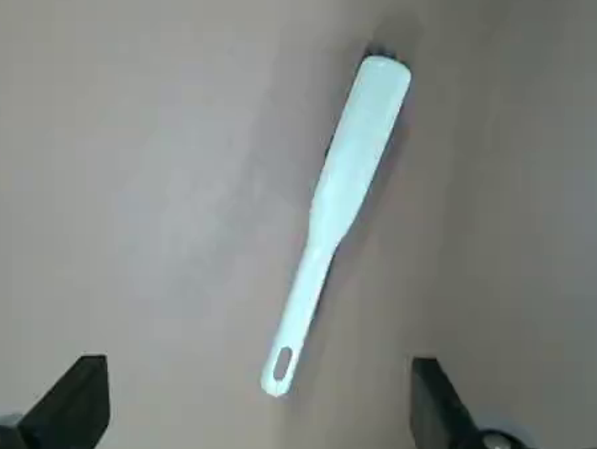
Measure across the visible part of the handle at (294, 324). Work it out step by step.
Actual size ≈ 12.2 cm
Endpoints: (271, 395), (320, 247)
Apparent size = √((320 − 271)² + (395 − 247)²) = 156 px
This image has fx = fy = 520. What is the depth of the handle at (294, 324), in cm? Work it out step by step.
Depth = focal length × actual size / apparent size = 520 × 12.2 / 156 = 40.7 cm
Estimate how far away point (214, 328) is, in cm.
49.5
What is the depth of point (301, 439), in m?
0.522
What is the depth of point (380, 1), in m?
0.410
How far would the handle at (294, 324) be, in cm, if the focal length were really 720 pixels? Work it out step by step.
Depth = focal length × actual size / apparent size = 720 × 12.2 / 156 = 56.3 cm
